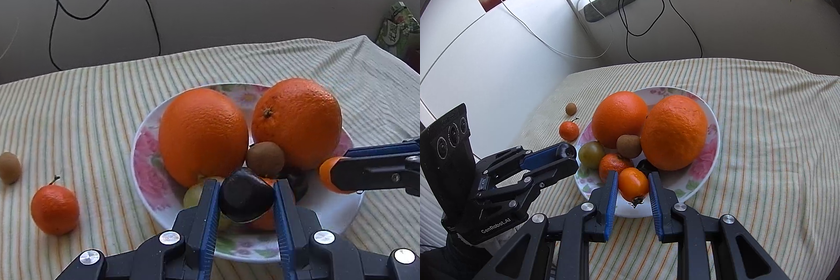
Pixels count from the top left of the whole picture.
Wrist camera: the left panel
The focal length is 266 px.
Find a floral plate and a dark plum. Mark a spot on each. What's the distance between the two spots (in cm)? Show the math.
Floral plate: at (148, 173), depth ~ 16.7 cm
Dark plum: at (245, 195), depth ~ 10.6 cm
Gap in the image plane ~ 6.6 cm
Depth gap = 16.7 - 10.6 = 6.1 cm
Distance = sqrt(gap in the image plane**2 + depth gap**2) = sqrt(6.6**2 + 6.1**2) = 9.0 cm
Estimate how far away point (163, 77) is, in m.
0.304
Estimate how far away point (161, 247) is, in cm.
7.2
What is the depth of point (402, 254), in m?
0.065
